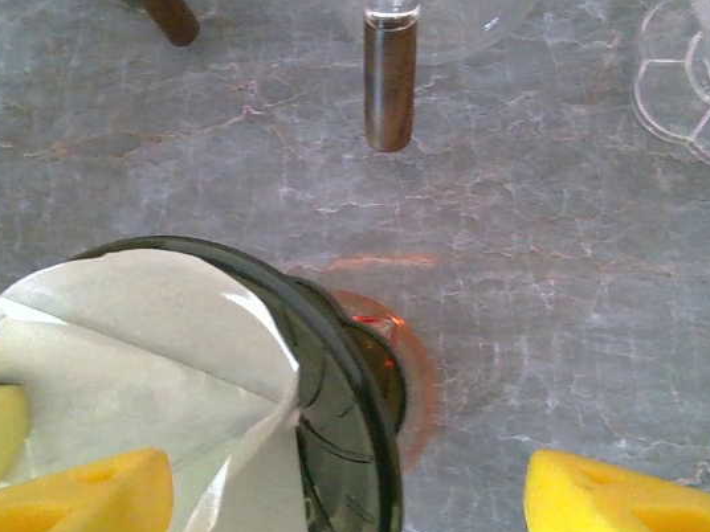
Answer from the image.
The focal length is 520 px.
1. Estimate the camera's range to the dripper at (x=349, y=405).
A: 9.7 cm B: 2.0 cm C: 4.4 cm D: 0.9 cm
A: 9.7 cm
2. Find the depth of the filter at (x=145, y=351).
A: 10.8 cm B: 6.2 cm
A: 10.8 cm
3. i need the depth for the surface at (x=110, y=98)
A: 48.2 cm B: 73.7 cm C: 31.5 cm
C: 31.5 cm
4. How much is the distance from the dripper at (x=349, y=405) to the surface at (x=215, y=354)?
A: 6.0 cm B: 2.9 cm
B: 2.9 cm
5. What's the front-to-back distance from the surface at (x=215, y=354) to the surface at (x=374, y=103), relative to the camera?
A: 6.2 cm B: 12.0 cm
B: 12.0 cm
6. distance from camera to the surface at (x=119, y=490)?
A: 7.3 cm B: 1.6 cm C: 3.4 cm
A: 7.3 cm
7. Say whether the surface at (x=84, y=27) is located less than 50 cm from the camera that shot this.
A: Yes B: No
A: Yes
8. Estimate the distance between the camera and the surface at (x=325, y=447).
A: 1.0 cm B: 2.2 cm C: 9.8 cm D: 4.7 cm
C: 9.8 cm
